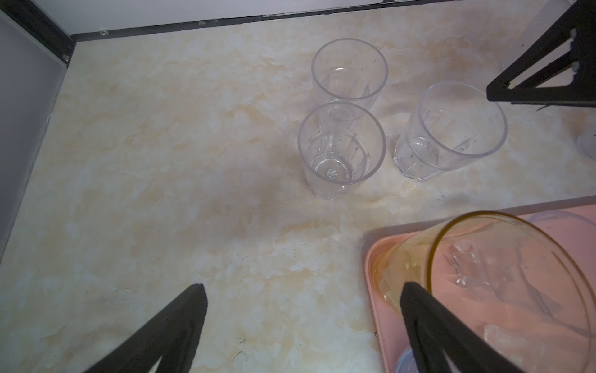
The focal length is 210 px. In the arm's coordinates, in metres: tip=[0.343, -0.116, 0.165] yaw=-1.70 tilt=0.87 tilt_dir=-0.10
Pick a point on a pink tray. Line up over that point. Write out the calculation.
Pink tray: at (394, 341)
Spot straight below the gripper: (303, 282)
Error right in the image ~ 0.092 m
Error up in the image ~ -0.052 m
Image right, in the arm's axes = (cos(yaw), sin(yaw)) = (cos(-1.70), sin(-1.70)) = (-0.129, -0.992)
Image up, in the arm's axes = (-sin(yaw), cos(yaw)) = (0.992, -0.129)
Move = error right * image right + error up * image up = 0.092 * (-0.129, -0.992) + (-0.052) * (0.992, -0.129) = (-0.063, -0.085) m
Target = tip + move = (0.343, -0.116) + (-0.063, -0.085) = (0.280, -0.201) m
Distance to move = sqrt((-0.063)**2 + (-0.085)**2) = 0.106 m
Lined up to begin with (within 0.02 m)? 0.106 >= 0.02, so no
